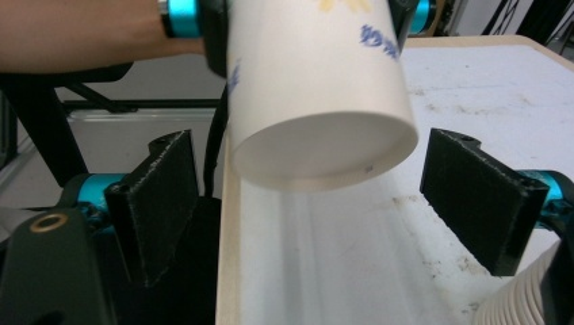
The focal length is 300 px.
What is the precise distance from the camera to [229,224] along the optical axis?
0.251m

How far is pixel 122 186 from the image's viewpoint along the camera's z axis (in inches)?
2.74

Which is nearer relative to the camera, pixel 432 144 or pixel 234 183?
pixel 432 144

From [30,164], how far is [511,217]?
1.636 metres

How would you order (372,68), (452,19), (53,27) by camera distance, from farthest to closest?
(452,19), (53,27), (372,68)

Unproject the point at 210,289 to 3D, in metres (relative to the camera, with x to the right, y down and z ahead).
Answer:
(-0.085, 0.142, 0.329)

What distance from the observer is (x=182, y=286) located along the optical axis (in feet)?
1.073

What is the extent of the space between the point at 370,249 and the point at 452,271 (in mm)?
62

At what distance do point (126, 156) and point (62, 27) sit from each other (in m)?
1.064

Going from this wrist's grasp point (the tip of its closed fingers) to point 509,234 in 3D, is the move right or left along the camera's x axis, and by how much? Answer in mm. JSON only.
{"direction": "right", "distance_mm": 47}

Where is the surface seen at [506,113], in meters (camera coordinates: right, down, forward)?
(0.278, -0.062, 0.369)

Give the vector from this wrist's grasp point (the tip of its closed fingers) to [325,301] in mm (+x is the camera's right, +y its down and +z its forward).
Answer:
(18, 91, 93)

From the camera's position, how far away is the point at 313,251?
0.233 meters

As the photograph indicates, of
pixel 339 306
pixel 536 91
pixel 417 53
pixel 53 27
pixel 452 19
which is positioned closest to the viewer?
pixel 339 306

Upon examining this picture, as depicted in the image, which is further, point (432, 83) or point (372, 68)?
point (432, 83)

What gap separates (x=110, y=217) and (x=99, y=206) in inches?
0.40

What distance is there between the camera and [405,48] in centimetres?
51.0

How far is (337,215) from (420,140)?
149 millimetres

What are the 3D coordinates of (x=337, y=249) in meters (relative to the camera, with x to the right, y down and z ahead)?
(0.041, 0.070, 0.234)

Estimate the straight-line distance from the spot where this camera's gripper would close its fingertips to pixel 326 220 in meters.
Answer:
0.150

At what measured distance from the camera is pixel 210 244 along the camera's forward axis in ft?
1.224

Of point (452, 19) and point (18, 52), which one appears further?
point (452, 19)

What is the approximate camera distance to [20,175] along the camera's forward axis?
1197 millimetres

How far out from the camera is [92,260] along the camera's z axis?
2.12 inches

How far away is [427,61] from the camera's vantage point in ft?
1.547

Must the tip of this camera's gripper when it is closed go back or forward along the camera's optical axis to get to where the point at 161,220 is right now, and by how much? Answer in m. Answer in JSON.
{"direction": "back", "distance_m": 0.032}

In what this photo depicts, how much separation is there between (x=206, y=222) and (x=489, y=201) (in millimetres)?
371
